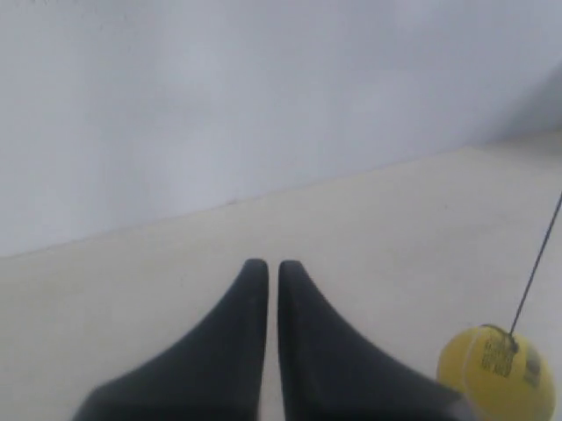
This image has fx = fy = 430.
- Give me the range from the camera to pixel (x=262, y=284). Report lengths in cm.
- 10.1 cm or so.
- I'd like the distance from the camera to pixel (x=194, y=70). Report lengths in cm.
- Depth: 53.7 cm.
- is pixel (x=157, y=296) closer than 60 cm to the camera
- yes
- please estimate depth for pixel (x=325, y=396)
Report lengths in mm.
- About 55 mm from the camera.
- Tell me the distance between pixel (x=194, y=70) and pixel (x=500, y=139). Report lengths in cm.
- Somewhere around 76.3 cm.
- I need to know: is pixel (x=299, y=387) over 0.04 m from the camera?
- yes
